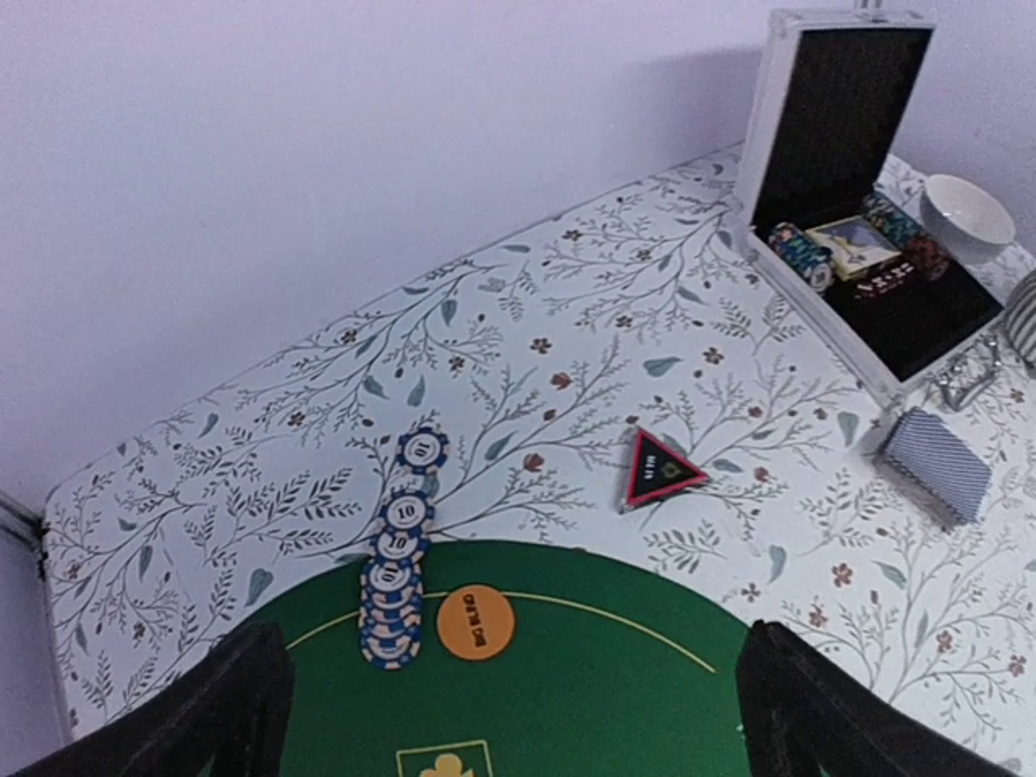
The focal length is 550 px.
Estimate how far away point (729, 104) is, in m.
0.571
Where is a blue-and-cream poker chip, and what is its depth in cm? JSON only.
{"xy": [423, 452], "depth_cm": 40.1}
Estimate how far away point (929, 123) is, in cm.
56.8
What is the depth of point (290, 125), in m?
0.353
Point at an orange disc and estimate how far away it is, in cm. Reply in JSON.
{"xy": [476, 615], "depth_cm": 32.3}
